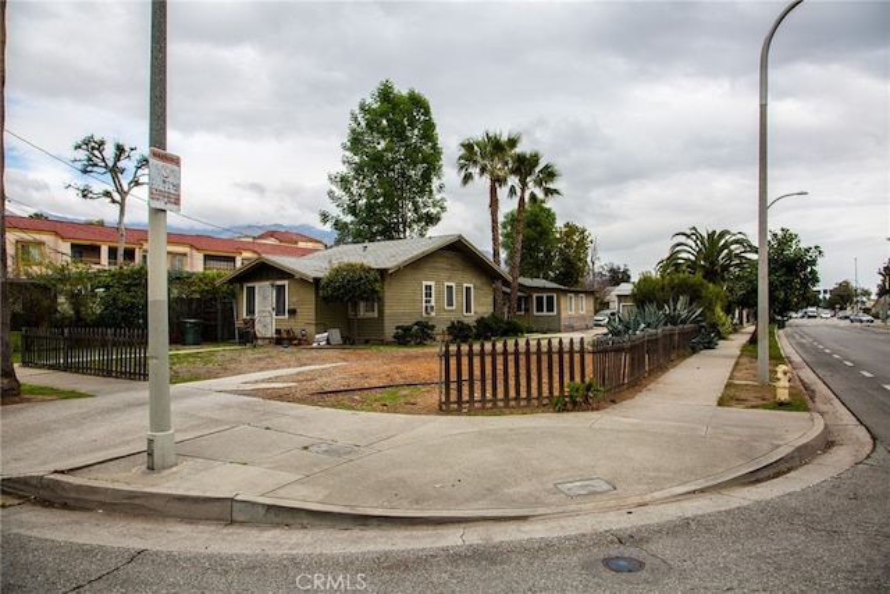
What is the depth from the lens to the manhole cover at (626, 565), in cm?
392.2
